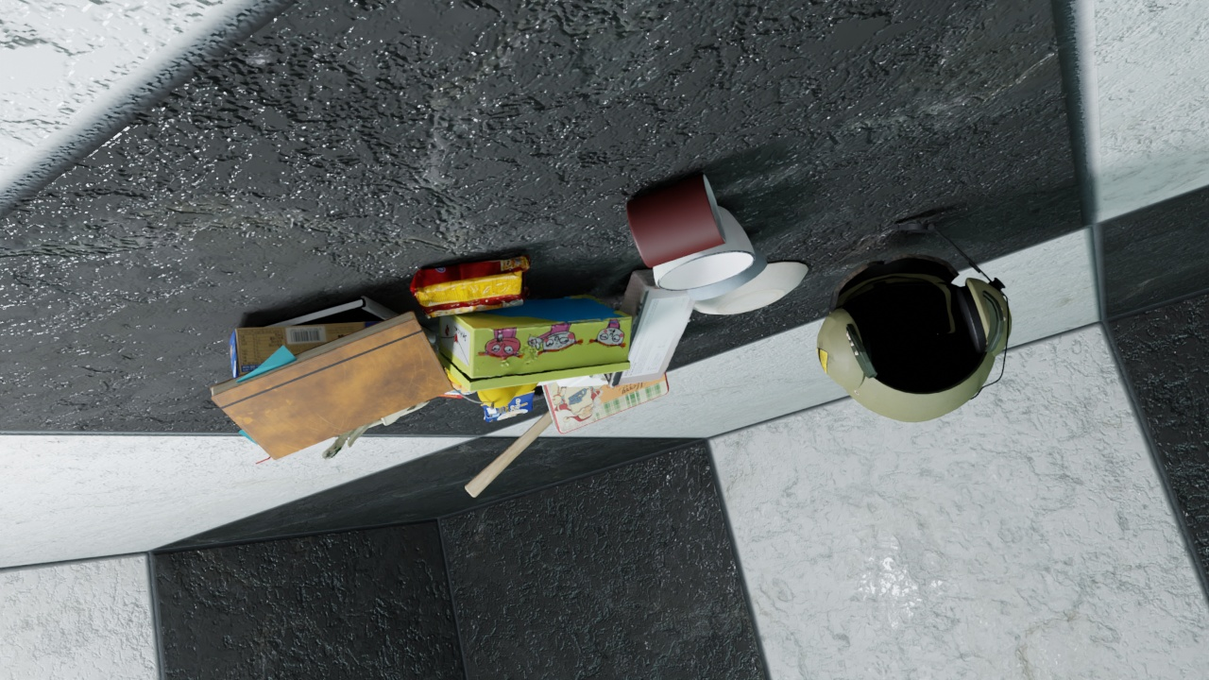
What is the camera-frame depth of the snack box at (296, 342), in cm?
101.5
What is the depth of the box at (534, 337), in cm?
108.8
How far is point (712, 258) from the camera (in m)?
0.955
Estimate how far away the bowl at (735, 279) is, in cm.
107.8
